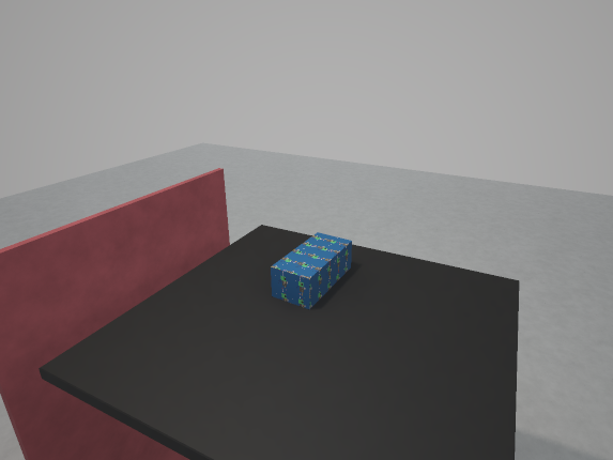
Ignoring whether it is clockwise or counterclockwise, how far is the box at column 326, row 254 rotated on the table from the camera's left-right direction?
approximately 59 degrees
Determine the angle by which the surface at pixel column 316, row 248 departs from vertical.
approximately 90 degrees
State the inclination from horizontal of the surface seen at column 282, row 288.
approximately 90 degrees
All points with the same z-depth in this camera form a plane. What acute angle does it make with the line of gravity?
approximately 25 degrees
